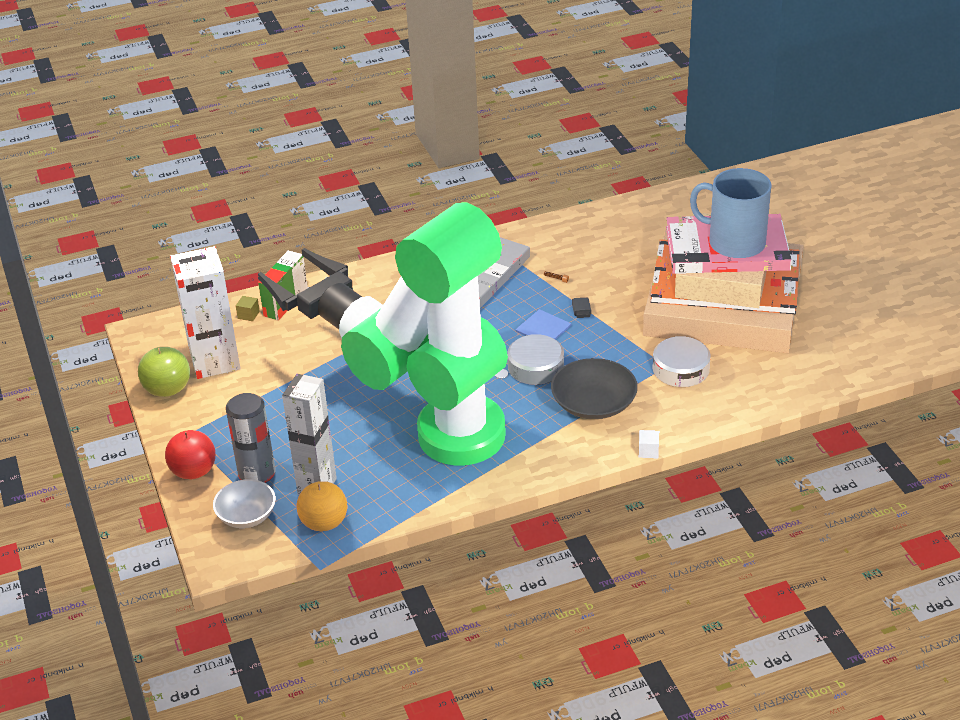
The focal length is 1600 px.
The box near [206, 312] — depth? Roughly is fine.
Its depth is about 2.4 metres.

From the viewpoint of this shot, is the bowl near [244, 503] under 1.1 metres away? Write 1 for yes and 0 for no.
0

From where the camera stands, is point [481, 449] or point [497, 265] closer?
Closer: point [481, 449]

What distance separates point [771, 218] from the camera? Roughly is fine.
Roughly 2.5 metres.

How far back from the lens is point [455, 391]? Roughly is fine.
That's 2.2 metres.

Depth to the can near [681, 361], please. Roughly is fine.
The can near [681, 361] sits about 2.4 metres away.

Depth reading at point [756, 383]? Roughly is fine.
2.4 metres.

